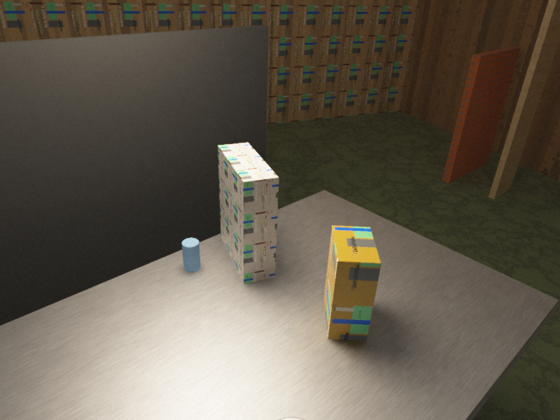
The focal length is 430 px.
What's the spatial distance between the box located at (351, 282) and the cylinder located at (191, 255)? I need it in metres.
0.32 m.
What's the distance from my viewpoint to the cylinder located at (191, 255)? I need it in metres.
0.82 m.
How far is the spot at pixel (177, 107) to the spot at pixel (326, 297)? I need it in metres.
0.61 m.
